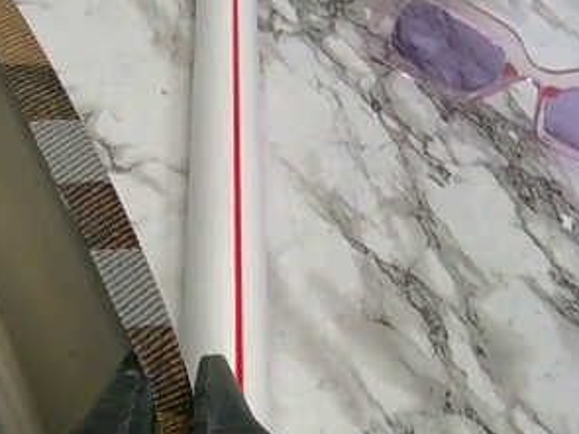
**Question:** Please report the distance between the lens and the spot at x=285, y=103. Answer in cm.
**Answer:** Around 32.2 cm

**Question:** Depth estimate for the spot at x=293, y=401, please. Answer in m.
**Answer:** Around 0.234 m

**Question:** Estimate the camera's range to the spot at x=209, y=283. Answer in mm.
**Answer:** Around 221 mm

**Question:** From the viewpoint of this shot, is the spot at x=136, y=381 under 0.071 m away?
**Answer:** No

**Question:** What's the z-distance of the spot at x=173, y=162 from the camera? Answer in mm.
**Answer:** Around 281 mm

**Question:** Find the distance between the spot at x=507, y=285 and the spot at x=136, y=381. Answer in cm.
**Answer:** Around 20.5 cm

